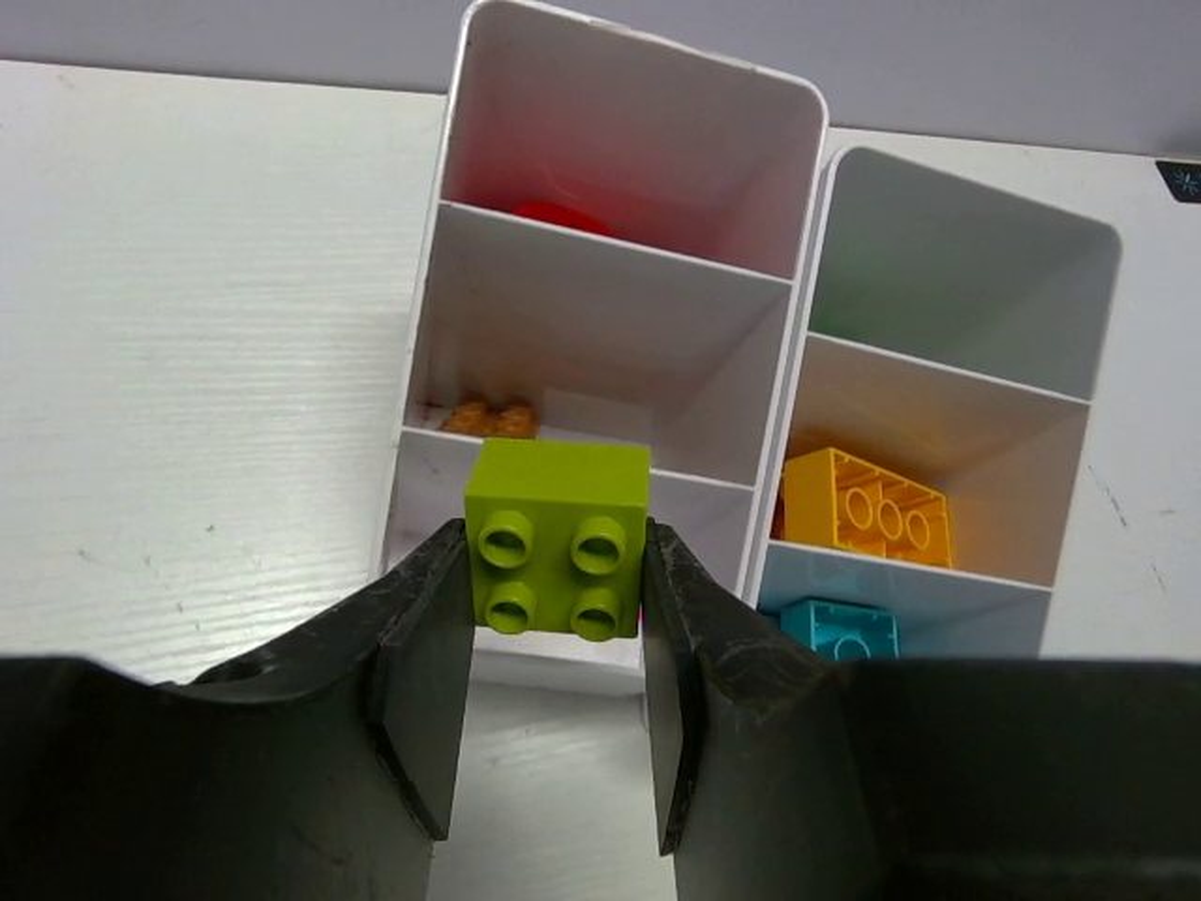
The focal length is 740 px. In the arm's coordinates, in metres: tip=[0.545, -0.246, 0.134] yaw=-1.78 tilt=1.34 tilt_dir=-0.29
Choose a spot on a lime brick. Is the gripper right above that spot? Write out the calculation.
Lime brick: at (556, 507)
Going straight down, the gripper lands at: (560, 540)
Gap right in the picture ≈ -0.007 m
Gap up in the picture ≈ -0.001 m
Picture right, in the arm's axes = (cos(yaw), sin(yaw)) = (cos(-1.78), sin(-1.78)) = (-0.208, -0.978)
Picture up, in the arm's axes = (-sin(yaw), cos(yaw)) = (0.978, -0.208)
Move = gap right · picture right + gap up · picture up = -0.007 · (-0.208, -0.978) + (-0.001) · (0.978, -0.208) = (0.000, 0.007) m
Target = tip + move = (0.545, -0.246) + (0.000, 0.007) = (0.545, -0.239) m
Length of the move = √(0.000² + 0.007²) = 0.007 m
Lined up (within 0.02 m)? 0.007 < 0.02, so yes
